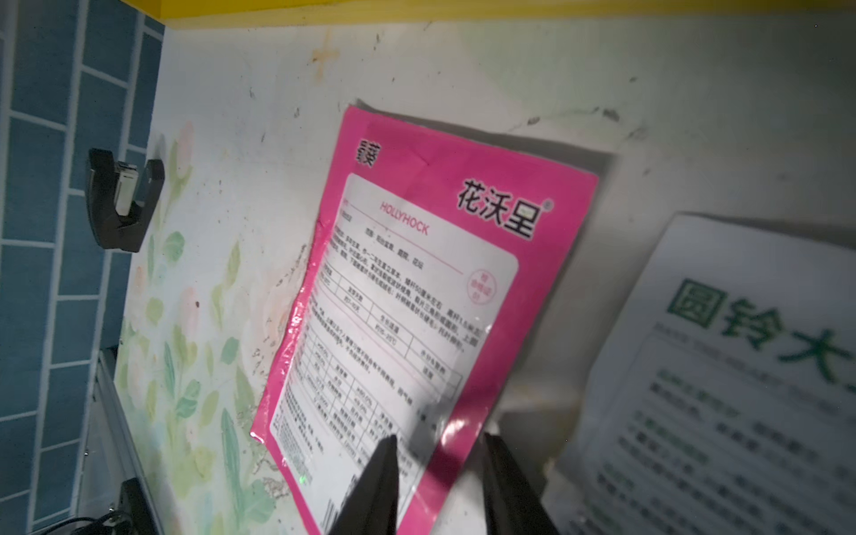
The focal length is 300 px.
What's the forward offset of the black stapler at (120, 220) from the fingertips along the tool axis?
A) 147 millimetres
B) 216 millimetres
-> B) 216 millimetres
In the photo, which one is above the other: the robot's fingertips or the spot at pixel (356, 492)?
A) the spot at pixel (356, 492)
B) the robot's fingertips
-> B) the robot's fingertips
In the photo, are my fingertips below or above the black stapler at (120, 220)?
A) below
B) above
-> A) below
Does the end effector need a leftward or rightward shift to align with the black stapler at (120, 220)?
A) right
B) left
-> B) left
